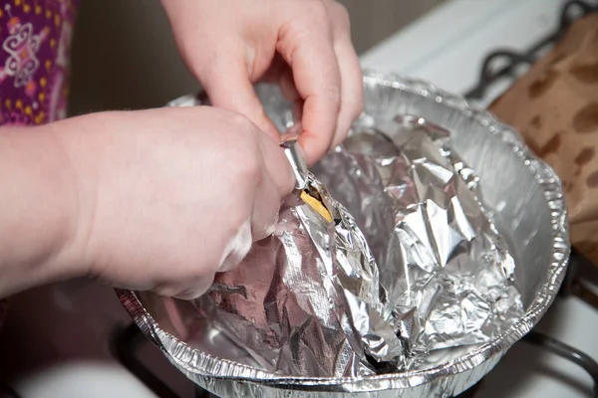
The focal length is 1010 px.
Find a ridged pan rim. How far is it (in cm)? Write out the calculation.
Pixel: (416, 376)
Edge pixels: (200, 376), (559, 193)
Apparent size = sqrt((559 - 200)^2 + (376 - 193)^2) = 403 px
True size: about 21.0 cm
Distance from the camera = focal length * true size / apparent size = 1010 * 21.0 / 403 = 52.6 cm
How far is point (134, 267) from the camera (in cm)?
48.0
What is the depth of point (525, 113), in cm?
72.1
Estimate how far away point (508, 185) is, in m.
0.658
